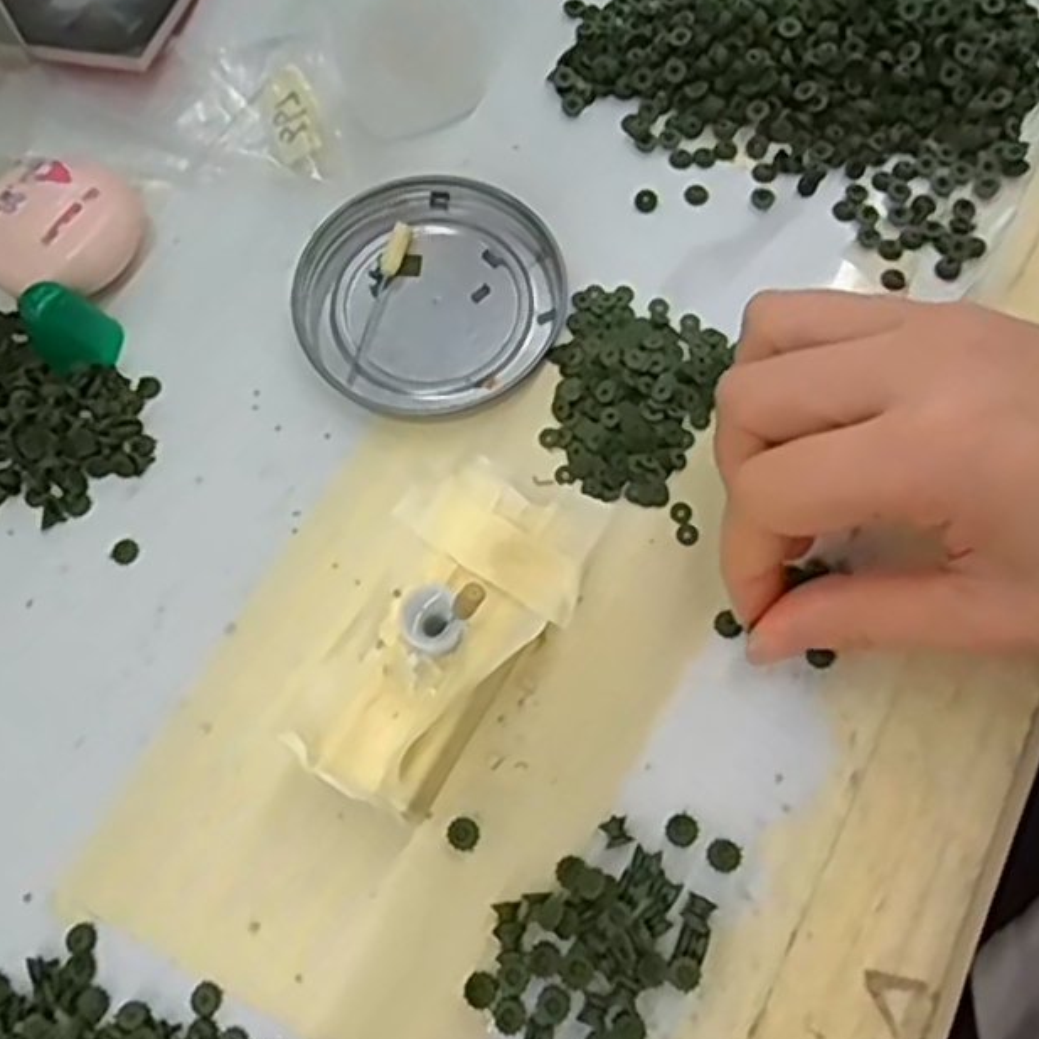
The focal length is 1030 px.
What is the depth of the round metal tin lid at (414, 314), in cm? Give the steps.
Edge pixels: (289, 298), (569, 298)
True span: about 8.4 cm
Span in pixels = 569 - 289 = 280 px
Depth = focal length * true span / span in pixels = 1030 * 8.4 / 280 = 30.9 cm
